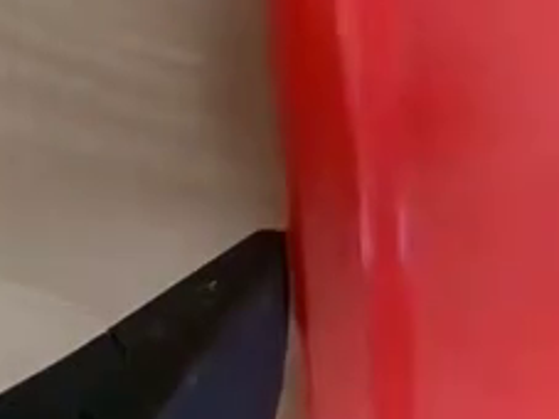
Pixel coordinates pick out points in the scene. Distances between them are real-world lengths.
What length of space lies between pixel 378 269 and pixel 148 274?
3.6cm

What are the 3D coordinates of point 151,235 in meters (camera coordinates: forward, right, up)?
(0.123, -0.019, -0.004)

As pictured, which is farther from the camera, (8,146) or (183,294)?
(8,146)

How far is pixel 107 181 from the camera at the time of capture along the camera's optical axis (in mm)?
118

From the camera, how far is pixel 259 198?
124 mm

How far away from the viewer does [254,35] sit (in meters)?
0.112

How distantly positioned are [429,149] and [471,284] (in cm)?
2.6

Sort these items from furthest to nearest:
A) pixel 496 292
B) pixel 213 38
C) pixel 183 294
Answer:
pixel 496 292 → pixel 213 38 → pixel 183 294

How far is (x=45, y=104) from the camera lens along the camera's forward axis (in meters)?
0.111

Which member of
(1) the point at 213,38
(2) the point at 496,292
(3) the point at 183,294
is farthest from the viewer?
(2) the point at 496,292

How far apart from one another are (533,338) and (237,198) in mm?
58

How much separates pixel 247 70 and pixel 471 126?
3.5cm

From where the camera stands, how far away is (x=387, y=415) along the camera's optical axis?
142 millimetres

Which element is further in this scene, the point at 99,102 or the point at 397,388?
the point at 397,388

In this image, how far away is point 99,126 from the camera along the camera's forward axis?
0.114 meters

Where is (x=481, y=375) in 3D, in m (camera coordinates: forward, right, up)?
(0.140, 0.036, -0.029)

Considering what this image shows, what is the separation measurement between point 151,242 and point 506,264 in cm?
5.7

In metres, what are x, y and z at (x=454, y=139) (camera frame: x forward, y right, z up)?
(0.120, 0.027, 0.011)

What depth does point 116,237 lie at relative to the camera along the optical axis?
0.122 meters

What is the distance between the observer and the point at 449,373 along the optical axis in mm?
139

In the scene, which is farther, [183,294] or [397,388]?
[397,388]

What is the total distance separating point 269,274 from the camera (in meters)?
0.099

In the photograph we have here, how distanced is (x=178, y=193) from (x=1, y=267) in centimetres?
2.7
